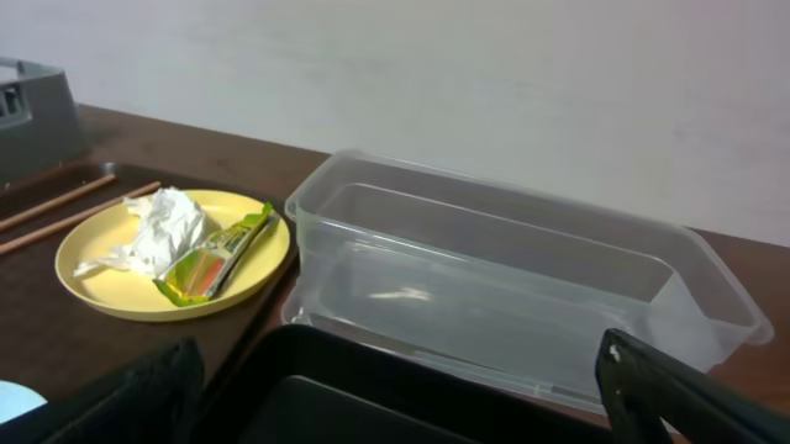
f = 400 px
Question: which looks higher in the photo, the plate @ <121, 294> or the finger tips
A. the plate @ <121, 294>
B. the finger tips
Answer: A

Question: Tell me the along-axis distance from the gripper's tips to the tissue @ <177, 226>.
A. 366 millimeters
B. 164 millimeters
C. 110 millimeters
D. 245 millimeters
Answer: D

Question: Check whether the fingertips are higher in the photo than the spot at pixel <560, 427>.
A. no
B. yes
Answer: B

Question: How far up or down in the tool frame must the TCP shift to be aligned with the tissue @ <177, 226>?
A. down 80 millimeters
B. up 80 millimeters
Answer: A

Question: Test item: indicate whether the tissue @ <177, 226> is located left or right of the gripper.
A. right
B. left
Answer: B

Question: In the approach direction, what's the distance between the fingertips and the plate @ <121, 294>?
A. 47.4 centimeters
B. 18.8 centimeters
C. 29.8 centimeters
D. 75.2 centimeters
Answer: B

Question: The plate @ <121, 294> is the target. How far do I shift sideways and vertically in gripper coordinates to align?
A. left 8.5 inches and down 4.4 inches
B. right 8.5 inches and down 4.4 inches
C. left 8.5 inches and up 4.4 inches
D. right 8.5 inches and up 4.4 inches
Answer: A

